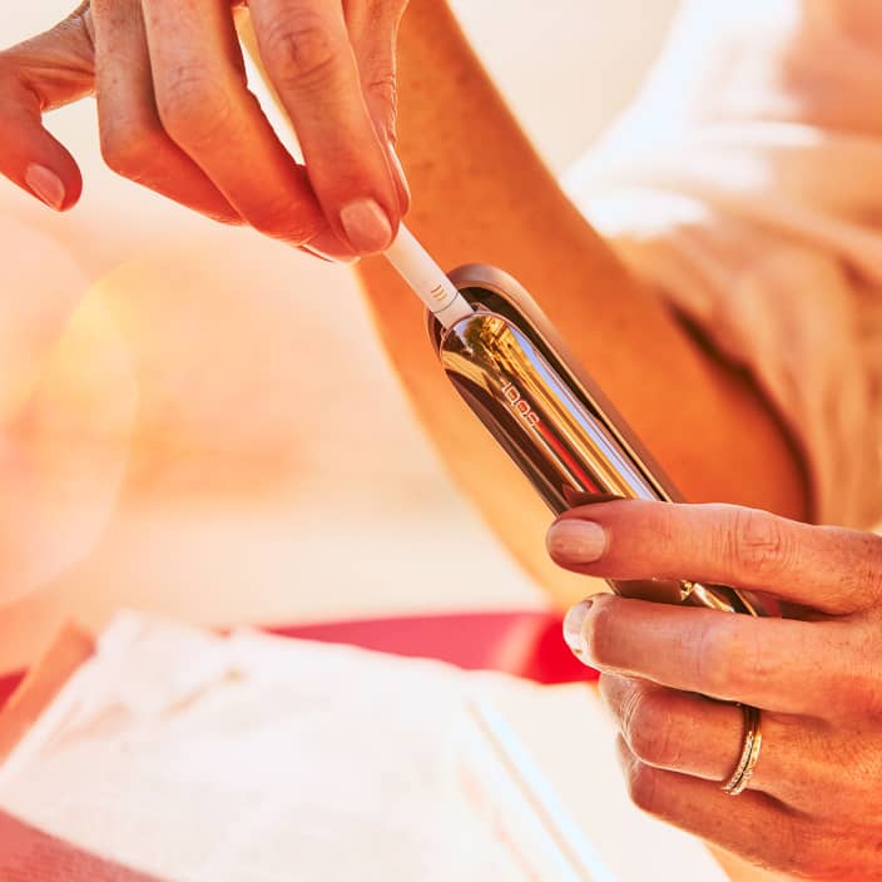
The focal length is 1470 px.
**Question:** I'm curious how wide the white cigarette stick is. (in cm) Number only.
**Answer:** 0.7

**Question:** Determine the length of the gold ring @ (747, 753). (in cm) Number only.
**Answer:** 1.9

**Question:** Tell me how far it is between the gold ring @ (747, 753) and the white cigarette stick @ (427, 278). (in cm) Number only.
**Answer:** 11.9

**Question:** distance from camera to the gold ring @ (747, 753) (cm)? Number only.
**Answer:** 30.6

